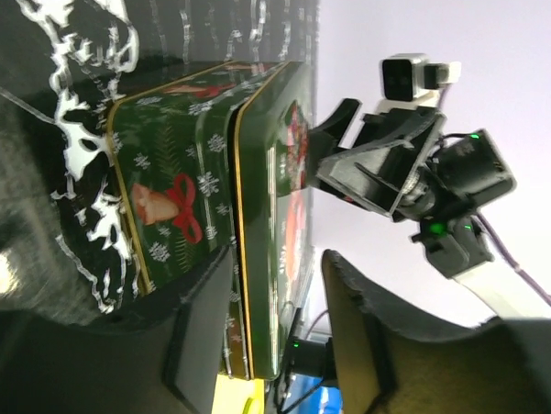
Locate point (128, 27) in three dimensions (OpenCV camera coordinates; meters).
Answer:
(-0.066, -0.081, 0.162)

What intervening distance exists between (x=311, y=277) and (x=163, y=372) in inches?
34.70

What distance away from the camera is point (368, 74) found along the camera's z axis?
2.319 feet

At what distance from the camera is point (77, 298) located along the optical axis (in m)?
0.148

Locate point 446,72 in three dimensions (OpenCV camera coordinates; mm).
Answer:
(161, -126, 332)

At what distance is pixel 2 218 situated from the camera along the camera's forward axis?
0.114 meters

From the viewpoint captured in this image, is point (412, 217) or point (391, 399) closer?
point (391, 399)

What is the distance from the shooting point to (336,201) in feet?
2.752

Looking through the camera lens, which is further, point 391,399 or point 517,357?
point 391,399

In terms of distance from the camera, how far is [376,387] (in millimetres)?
70

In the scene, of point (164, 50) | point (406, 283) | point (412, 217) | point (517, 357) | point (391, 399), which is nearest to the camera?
point (517, 357)

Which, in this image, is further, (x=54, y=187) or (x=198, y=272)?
(x=54, y=187)

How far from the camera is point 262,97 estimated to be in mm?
170

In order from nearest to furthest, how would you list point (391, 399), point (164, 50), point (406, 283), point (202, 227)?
point (391, 399), point (202, 227), point (164, 50), point (406, 283)

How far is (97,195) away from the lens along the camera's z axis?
0.154 meters

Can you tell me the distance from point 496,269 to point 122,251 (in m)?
0.416

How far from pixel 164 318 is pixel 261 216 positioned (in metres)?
0.089

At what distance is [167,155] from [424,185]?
0.952 ft

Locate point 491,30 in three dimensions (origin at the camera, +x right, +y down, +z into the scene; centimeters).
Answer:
(38.6, -31.4, 62.5)

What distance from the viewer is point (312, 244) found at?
2.973 feet

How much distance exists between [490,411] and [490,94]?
775 mm

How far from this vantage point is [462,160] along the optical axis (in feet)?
1.157

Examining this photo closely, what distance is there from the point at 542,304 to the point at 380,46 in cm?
51.4
